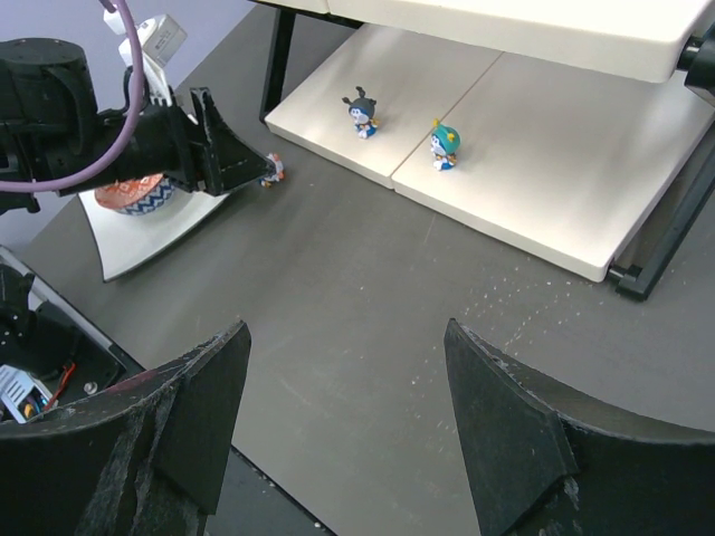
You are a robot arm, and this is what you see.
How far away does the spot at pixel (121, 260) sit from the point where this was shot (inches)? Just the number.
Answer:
21.9
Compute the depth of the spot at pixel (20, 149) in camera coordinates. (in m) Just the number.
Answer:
0.328
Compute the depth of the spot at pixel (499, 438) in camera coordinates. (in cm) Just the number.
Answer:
9.4
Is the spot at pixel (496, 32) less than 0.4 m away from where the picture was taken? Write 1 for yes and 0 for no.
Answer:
1
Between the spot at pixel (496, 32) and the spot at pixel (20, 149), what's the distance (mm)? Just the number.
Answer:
346
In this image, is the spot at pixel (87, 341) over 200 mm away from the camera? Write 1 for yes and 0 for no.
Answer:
1
